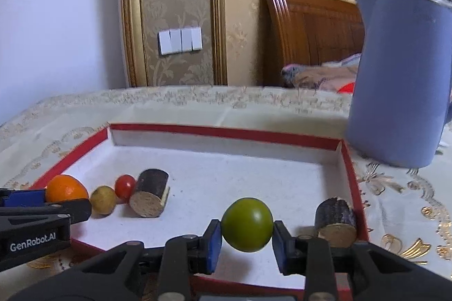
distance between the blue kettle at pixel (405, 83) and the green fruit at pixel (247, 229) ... 11 inches
